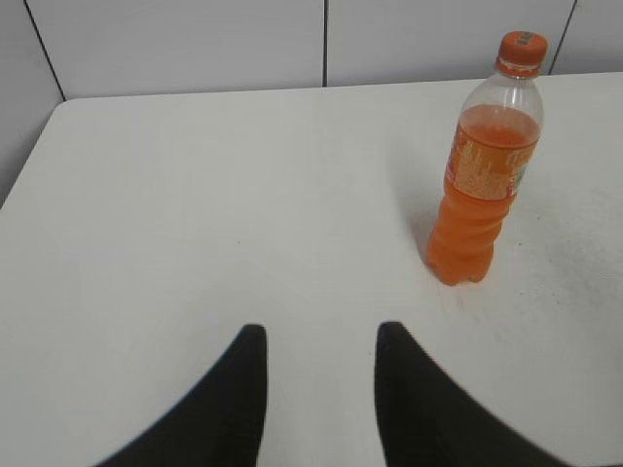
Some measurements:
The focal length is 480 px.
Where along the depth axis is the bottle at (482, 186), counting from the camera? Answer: 15.1 in
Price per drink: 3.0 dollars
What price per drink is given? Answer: The price given is 3.0 dollars per drink.
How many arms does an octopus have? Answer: An octopus has eight arms.
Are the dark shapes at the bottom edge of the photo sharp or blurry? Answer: They look blurry and out of focus.
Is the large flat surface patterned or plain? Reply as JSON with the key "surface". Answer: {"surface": "plain"}
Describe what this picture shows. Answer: A clear plastic bottle of orange drink with an orange cap stands on a plain white surface, with two dark gripper fingers at the bottom edge.
